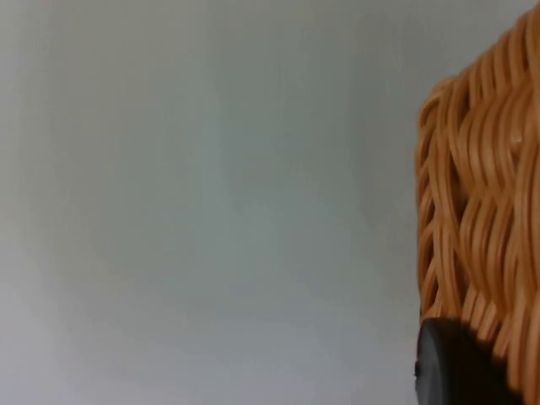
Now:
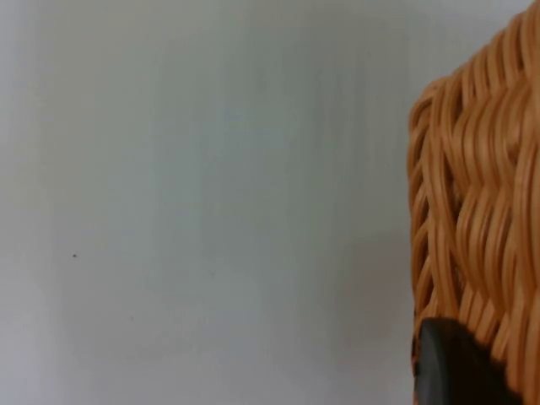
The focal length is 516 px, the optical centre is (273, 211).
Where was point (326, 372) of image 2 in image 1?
out of view
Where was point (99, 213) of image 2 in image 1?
[135, 337]
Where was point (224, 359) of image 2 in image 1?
out of view
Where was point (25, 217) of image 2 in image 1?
[79, 353]
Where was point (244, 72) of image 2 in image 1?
[238, 195]
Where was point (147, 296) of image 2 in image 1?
[183, 393]
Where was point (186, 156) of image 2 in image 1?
[198, 276]
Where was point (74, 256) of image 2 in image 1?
[121, 374]
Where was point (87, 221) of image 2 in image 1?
[126, 345]
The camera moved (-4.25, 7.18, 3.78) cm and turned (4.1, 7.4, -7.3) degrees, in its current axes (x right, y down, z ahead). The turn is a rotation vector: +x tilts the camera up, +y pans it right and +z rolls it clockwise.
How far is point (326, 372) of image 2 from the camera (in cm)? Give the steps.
Same point in image 1: out of view, so can't triangulate
Depth: about 28.1 cm
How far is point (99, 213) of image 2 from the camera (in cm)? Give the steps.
Same point in image 1: (135, 337)
Lens distortion: small
With the camera's turn undone = (135, 337) rotated by (-4.1, -7.4, 7.3) degrees = (38, 359)
Disparity in y = 359 - 213 = 146 px
Pixels from centre = 359 - 211 = 148 px
Depth = (focal length * move down - pixels from centre * move ahead) / disparity = (516 * 7.18 - 148 * 3.78) / 146 = (3704.88 - 559.44) / 146 = 3145.44 / 146 = 21.5 cm
